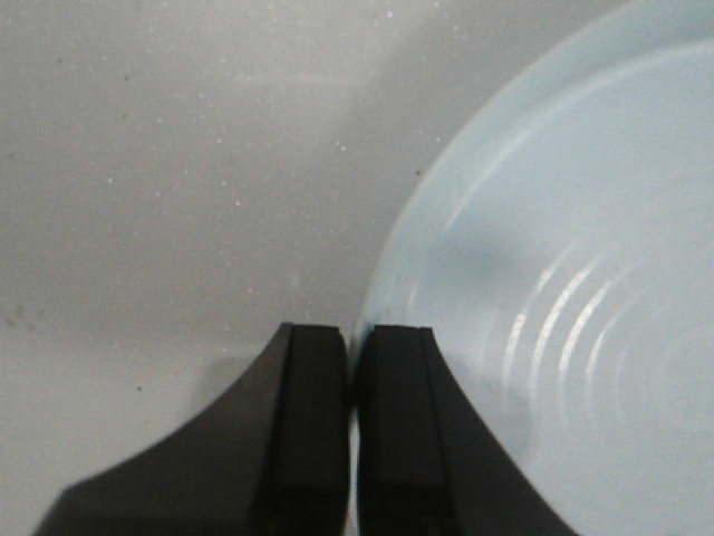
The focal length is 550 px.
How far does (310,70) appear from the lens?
12.2 cm

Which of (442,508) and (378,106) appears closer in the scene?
(442,508)

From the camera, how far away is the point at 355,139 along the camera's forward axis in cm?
12.6

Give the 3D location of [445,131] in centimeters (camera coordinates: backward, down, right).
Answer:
(-12.6, -2.6, 2.0)

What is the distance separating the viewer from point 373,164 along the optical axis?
0.417 ft

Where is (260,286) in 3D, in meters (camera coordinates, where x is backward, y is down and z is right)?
(-0.133, 0.010, -0.024)

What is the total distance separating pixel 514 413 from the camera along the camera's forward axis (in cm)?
14.1

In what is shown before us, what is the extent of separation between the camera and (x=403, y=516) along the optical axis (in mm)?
70

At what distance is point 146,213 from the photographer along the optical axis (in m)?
0.128

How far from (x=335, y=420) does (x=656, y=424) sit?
0.102 m

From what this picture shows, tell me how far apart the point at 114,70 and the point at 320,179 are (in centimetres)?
5.1

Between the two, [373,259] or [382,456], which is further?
[373,259]

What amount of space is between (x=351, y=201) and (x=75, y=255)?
0.217 feet

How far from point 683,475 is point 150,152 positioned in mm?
158

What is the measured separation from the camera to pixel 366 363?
0.332ft

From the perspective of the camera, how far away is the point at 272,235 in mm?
130

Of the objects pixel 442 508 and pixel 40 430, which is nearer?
pixel 442 508

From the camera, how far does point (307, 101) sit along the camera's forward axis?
123 mm

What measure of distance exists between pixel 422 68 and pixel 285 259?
5.4cm

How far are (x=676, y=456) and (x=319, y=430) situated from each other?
0.114 metres

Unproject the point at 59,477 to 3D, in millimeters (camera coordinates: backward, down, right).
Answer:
(-141, 60, -77)
